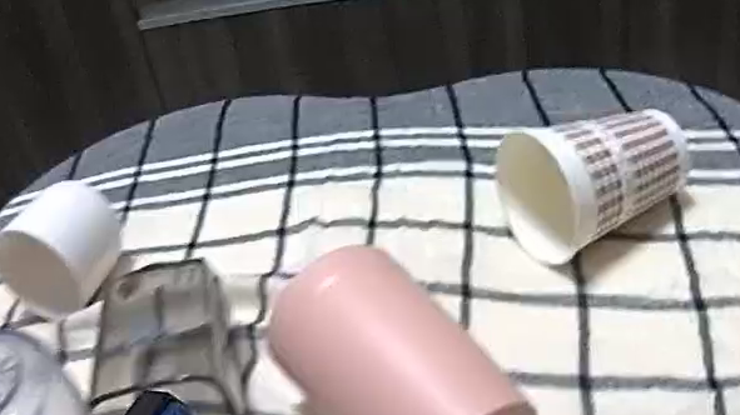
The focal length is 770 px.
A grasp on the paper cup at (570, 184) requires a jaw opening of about 5.9 cm.
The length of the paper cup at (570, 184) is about 10.5 cm.
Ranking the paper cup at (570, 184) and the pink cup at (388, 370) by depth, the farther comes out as the paper cup.
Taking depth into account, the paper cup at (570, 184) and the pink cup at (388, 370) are 13.7 cm apart.
